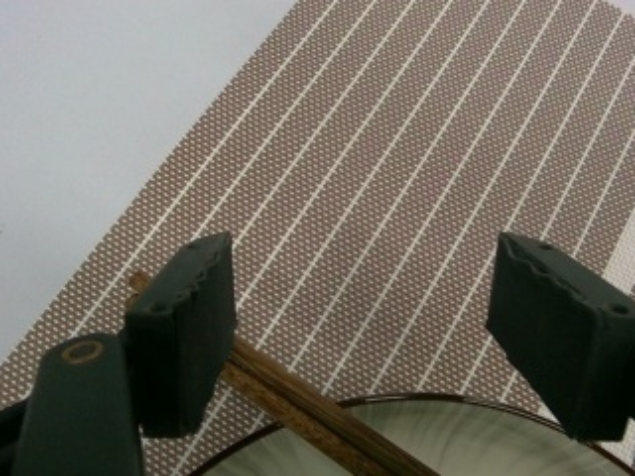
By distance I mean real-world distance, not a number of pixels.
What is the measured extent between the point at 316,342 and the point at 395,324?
2.7 cm

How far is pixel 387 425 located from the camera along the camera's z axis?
11.2 centimetres

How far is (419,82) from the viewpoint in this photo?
0.165 metres

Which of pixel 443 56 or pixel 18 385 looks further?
pixel 443 56

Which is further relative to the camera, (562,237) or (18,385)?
(562,237)

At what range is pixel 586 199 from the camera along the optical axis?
0.519 feet

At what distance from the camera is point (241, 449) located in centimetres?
9.6

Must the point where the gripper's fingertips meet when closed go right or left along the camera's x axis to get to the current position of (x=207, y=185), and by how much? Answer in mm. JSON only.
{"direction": "left", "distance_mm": 49}

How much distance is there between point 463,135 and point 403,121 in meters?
0.023

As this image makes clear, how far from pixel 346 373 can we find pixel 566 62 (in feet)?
0.493

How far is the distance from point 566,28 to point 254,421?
193mm

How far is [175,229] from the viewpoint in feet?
0.479

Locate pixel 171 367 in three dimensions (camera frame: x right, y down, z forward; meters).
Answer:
(-0.022, 0.019, 0.064)

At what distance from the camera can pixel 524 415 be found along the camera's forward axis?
0.356ft

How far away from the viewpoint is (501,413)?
108mm

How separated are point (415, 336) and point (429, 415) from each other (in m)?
0.035

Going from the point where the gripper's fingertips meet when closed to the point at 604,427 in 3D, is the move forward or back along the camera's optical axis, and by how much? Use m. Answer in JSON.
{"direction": "back", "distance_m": 0.042}

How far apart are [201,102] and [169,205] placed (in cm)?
4.0

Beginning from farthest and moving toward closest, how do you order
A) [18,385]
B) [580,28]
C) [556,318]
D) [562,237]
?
1. [580,28]
2. [562,237]
3. [18,385]
4. [556,318]

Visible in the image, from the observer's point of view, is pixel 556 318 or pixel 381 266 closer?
pixel 556 318

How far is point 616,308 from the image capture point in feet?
0.223

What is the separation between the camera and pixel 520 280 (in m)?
0.086

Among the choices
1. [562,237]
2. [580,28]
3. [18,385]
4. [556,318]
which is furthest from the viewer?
[580,28]

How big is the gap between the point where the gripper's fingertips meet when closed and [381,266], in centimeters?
3.7

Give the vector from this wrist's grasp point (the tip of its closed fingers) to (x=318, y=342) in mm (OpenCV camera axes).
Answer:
(-10, 28, 28)

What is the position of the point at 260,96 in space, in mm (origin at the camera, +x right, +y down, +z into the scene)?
(-21, -52, 159)

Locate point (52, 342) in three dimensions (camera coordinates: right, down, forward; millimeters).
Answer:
(-83, 33, 135)
